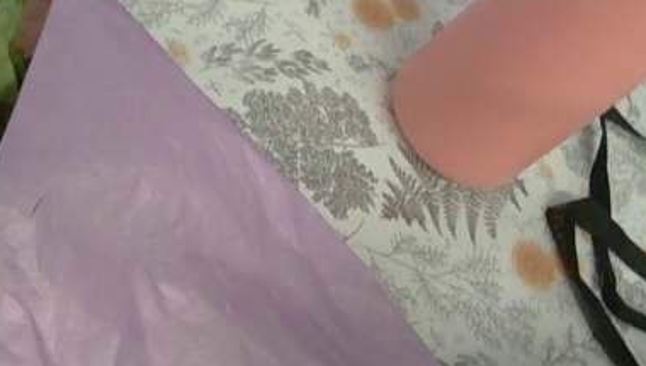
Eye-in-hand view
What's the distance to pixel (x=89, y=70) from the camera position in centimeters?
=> 34.1
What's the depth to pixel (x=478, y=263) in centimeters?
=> 54.4
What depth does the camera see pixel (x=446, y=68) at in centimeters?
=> 51.6
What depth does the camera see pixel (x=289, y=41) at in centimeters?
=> 54.7
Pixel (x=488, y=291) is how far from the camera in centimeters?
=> 53.6
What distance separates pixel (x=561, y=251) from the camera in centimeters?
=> 59.3
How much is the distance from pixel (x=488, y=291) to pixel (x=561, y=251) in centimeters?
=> 9.3
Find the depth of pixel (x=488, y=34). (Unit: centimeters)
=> 48.7
